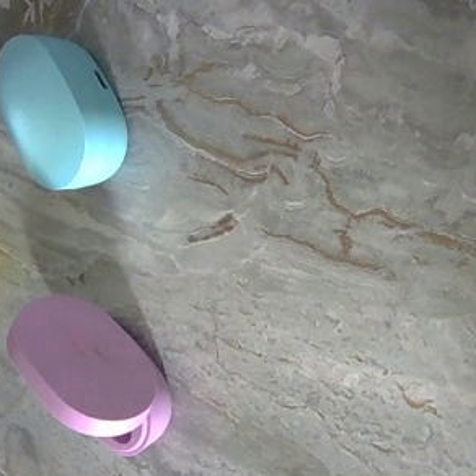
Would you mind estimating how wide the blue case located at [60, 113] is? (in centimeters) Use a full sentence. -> To fit around the blue case located at [60, 113], the fingers should spread 4.2cm.
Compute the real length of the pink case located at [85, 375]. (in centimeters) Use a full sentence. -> The longest measurement of the pink case located at [85, 375] is around 7.0cm.
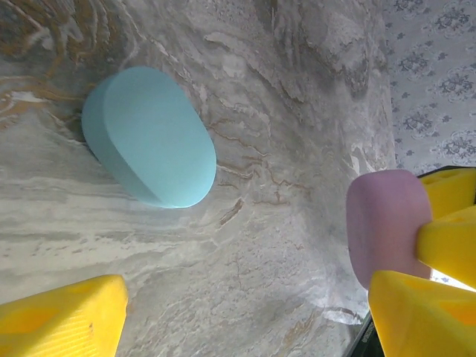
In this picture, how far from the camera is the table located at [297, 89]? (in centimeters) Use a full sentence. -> The table located at [297, 89] lies at roughly 25.1cm from the camera.
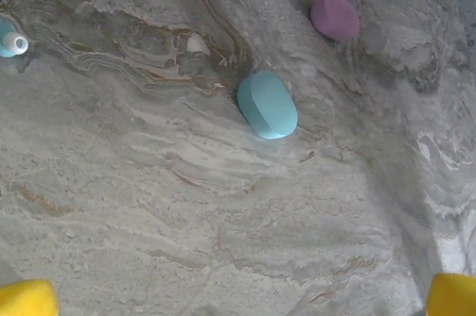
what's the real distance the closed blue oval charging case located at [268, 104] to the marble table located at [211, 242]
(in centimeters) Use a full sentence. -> From the closed blue oval charging case located at [268, 104] to the marble table located at [211, 242] it is 12.0cm.
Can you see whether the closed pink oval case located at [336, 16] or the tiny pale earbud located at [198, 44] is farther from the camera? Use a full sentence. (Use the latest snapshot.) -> Of the closed pink oval case located at [336, 16] and the tiny pale earbud located at [198, 44], the camera is farther from the closed pink oval case.
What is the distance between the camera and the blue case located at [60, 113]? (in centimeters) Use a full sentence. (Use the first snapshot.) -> The blue case located at [60, 113] sits 22.0cm from the camera.
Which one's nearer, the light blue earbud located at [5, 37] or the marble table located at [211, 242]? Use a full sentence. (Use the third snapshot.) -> Of the two, the light blue earbud located at [5, 37] and the marble table located at [211, 242], the one nearest the camera is the light blue earbud.
